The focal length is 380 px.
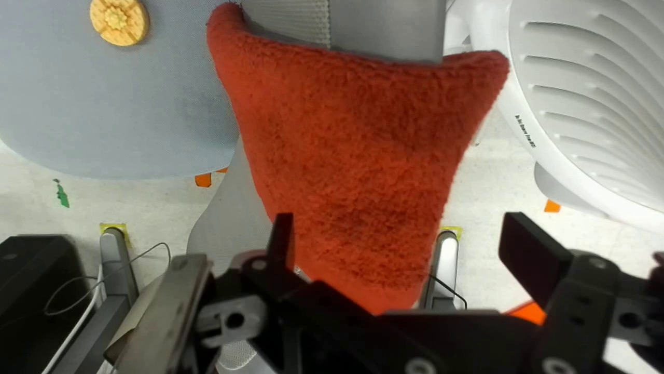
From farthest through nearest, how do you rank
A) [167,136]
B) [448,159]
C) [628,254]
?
[628,254]
[167,136]
[448,159]

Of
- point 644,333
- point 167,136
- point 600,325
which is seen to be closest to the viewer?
point 600,325

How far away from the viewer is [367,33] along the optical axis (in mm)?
153

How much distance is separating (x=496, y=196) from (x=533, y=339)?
124.6 centimetres

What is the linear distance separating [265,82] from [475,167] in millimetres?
1098

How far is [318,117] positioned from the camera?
16.4cm

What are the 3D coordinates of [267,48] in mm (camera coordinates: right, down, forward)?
(-30, -66, 182)

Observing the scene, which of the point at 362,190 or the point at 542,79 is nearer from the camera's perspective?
the point at 362,190

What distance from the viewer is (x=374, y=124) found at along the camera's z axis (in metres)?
0.15

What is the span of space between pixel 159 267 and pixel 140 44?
94.3 cm

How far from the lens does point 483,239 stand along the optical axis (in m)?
1.29

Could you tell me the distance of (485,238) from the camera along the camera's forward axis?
1295mm

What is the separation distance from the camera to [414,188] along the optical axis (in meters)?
0.15

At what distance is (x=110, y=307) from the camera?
1.23m

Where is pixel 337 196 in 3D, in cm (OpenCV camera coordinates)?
(0.3, 0.4, 17.2)

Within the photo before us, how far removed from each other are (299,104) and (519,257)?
0.364 feet

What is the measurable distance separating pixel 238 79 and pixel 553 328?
19.5 centimetres

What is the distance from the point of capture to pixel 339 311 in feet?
0.28

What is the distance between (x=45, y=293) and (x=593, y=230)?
1726mm

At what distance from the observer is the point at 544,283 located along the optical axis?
13.0 centimetres

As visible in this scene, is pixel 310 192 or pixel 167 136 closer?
pixel 310 192

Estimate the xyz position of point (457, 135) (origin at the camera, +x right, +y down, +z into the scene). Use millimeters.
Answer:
(47, -19, 142)

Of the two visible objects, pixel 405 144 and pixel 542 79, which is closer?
pixel 405 144
